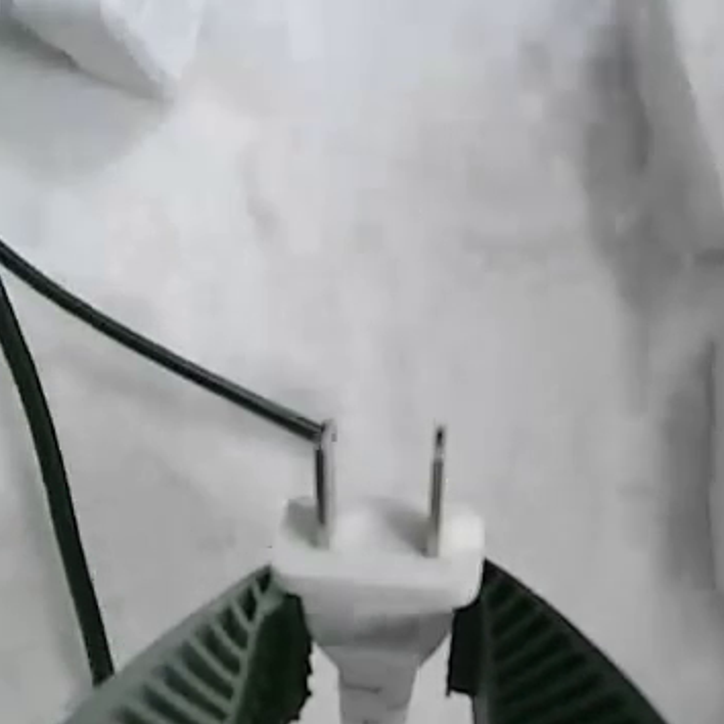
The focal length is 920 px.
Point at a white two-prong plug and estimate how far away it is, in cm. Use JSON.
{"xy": [379, 571], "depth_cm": 11.9}
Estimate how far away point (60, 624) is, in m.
0.168
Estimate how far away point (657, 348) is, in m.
0.171
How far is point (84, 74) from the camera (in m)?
0.165
